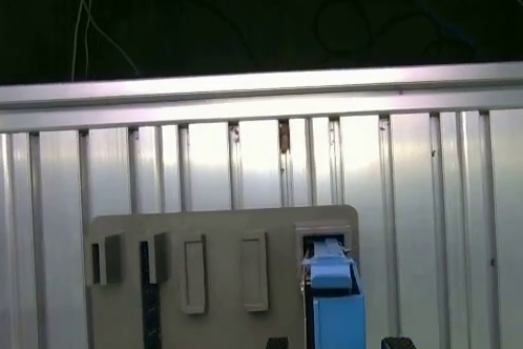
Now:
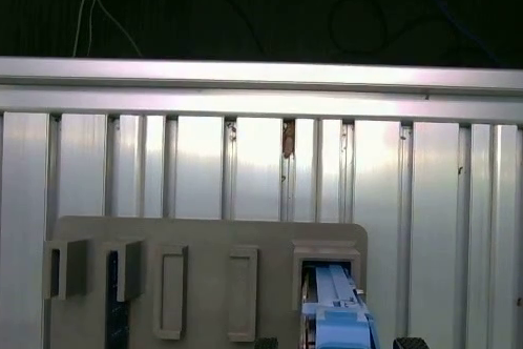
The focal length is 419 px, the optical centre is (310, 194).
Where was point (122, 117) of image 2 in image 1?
[140, 128]
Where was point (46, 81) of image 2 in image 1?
[73, 102]
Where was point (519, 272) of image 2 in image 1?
[490, 237]
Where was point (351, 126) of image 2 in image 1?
[337, 122]
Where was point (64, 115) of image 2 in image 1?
[91, 130]
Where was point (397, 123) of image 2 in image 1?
[376, 116]
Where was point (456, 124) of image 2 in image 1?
[426, 114]
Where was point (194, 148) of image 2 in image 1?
[204, 151]
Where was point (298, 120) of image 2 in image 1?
[291, 120]
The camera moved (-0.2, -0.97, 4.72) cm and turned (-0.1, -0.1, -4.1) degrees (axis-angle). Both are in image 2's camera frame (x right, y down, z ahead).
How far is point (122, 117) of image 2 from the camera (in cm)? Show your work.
In image 1: (140, 128)
Lens distortion: small
Without the rotation = (140, 128) rotated by (0.1, 0.1, 4.1) degrees = (146, 115)
Shift in x = 146 - 122 = 24 px
Pixels from centre = 146 - 310 = -164 px
Depth = (focal length × move right - pixels from centre × move ahead) / shift = (419 × (-0.2) - (-164) × 4.72) / 24 = (-83.8 - (-774.08)) / 24 = 690.28 / 24 = 28.8 cm
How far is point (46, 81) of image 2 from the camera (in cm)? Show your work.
In image 1: (73, 102)
Lens distortion: small
Without the rotation = (73, 102) rotated by (0.1, 0.1, 4.1) degrees = (81, 85)
Shift in x = 81 - 46 = 35 px
Pixels from centre = 81 - 310 = -229 px
Depth = (focal length × move right - pixels from centre × move ahead) / shift = (419 × (-0.2) - (-229) × 4.72) / 35 = (-83.8 - (-1080.88)) / 35 = 997.08 / 35 = 28.5 cm
